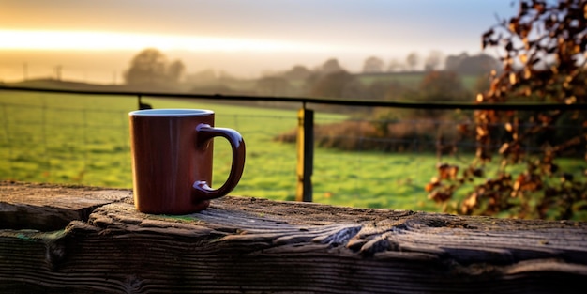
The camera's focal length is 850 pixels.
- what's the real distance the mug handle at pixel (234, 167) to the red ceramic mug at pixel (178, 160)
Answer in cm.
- Best guess: 5.7 centimeters.
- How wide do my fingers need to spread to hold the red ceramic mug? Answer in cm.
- Around 11.5 centimeters across.
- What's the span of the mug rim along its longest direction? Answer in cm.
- It's 9.0 centimeters long.
